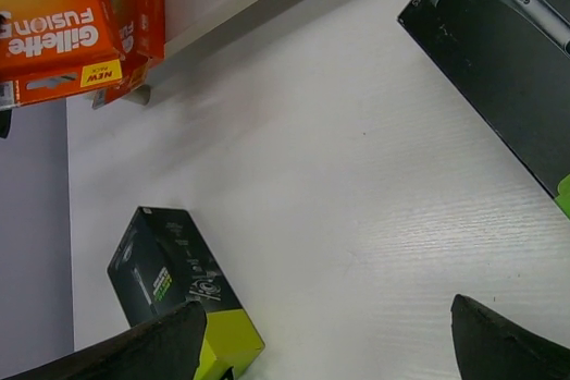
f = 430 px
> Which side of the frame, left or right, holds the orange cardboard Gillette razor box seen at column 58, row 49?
Left
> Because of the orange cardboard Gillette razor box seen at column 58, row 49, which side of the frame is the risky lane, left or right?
Left
